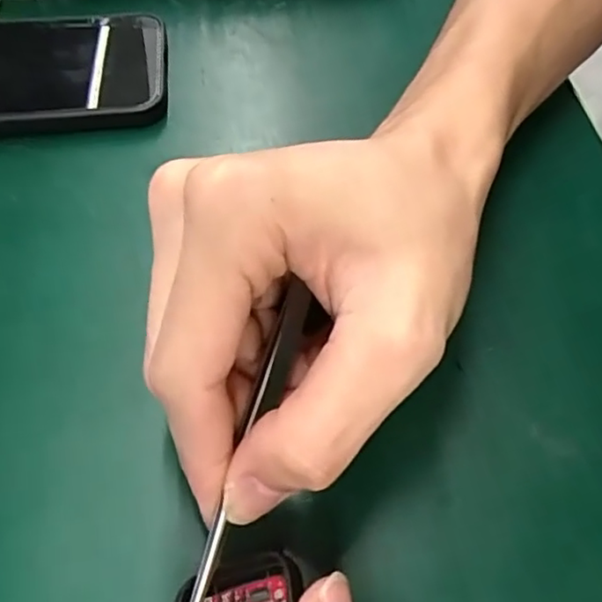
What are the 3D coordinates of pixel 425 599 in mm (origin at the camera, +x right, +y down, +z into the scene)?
(34, 82, 180)

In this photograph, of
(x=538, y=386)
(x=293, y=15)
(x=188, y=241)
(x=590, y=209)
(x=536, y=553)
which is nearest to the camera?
(x=188, y=241)

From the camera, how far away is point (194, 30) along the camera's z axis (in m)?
0.330

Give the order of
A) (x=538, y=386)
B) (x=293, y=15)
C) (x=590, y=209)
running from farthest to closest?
(x=293, y=15) → (x=590, y=209) → (x=538, y=386)

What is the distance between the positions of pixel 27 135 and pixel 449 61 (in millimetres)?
189

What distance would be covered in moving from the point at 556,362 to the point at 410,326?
0.090 m

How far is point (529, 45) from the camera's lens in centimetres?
23.3

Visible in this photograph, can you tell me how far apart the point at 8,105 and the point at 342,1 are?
0.194m

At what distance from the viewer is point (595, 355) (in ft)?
0.719

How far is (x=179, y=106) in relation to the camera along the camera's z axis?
285 mm

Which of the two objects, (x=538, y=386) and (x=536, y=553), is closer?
(x=536, y=553)

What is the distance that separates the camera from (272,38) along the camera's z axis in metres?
0.324

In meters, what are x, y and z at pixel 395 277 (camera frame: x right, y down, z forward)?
(0.025, -0.007, 0.161)

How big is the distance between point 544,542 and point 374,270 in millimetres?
99

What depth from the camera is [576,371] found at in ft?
0.713

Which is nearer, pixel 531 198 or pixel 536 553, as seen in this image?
pixel 536 553

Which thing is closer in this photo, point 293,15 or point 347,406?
point 347,406

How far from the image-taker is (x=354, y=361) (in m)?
0.155

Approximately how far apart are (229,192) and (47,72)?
0.640 feet

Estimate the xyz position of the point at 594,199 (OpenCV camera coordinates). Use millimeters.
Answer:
(126, -44, 263)

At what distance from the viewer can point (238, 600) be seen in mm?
169

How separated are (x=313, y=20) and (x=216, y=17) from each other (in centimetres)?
5.5

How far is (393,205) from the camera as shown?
16.6 centimetres
